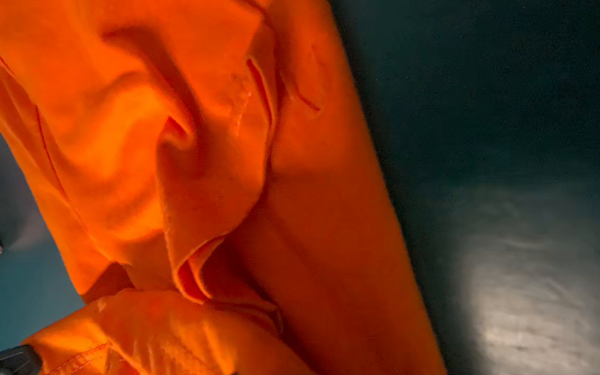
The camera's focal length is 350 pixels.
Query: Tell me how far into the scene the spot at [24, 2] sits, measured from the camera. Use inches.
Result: Roughly 5.0 inches.
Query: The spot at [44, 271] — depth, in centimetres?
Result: Estimated at 27.5 centimetres.
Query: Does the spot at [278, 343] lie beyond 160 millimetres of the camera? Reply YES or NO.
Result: NO
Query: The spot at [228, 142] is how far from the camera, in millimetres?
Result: Roughly 106 millimetres.
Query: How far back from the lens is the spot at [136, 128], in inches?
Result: Approximately 4.8 inches.
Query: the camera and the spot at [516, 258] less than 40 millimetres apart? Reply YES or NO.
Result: NO
